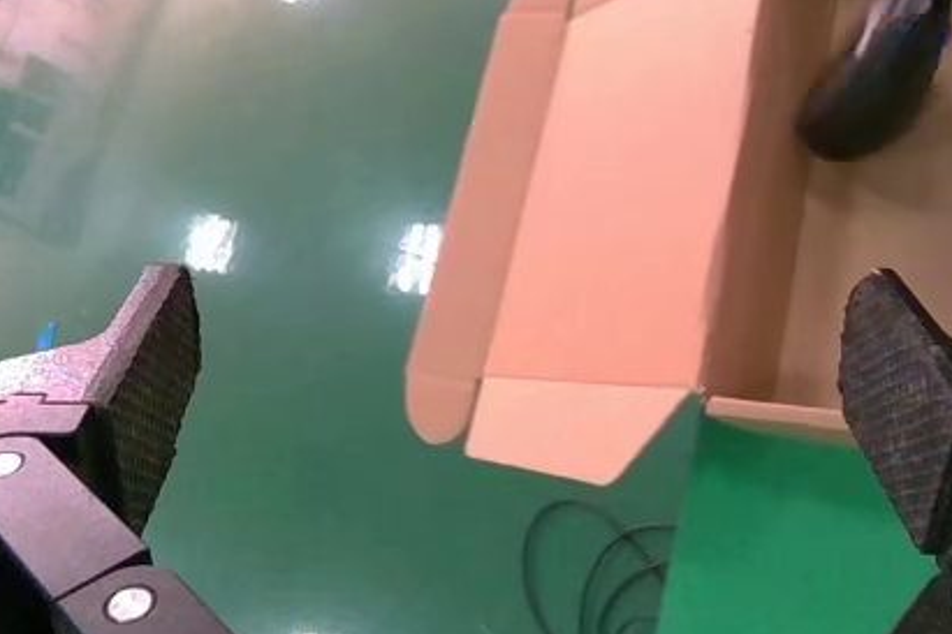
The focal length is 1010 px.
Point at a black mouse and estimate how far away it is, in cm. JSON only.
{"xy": [865, 91], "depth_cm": 43.5}
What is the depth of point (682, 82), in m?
0.508
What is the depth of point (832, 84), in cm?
45.1
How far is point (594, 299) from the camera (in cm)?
51.3
